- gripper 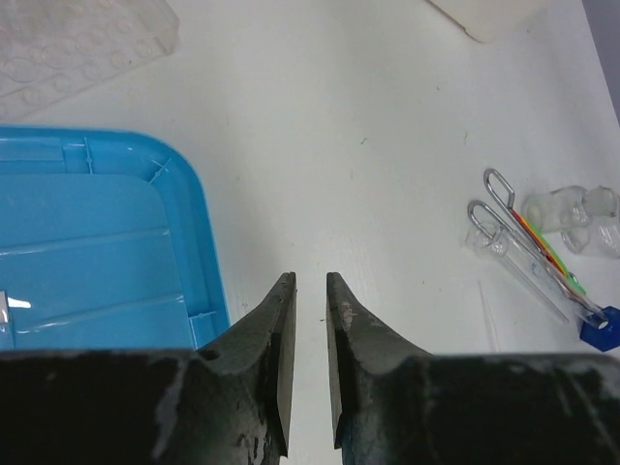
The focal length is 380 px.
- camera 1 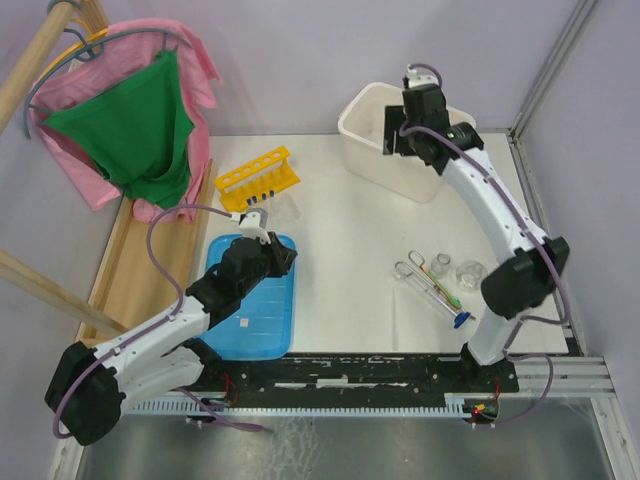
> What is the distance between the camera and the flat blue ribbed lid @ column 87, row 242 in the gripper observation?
21.5 cm
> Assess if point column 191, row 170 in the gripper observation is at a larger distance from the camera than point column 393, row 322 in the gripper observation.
No
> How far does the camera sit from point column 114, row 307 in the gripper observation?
21.5 cm
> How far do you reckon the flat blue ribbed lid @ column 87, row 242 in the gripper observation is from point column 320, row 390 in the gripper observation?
18.2 cm
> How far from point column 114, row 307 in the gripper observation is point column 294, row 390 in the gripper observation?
13.1 cm
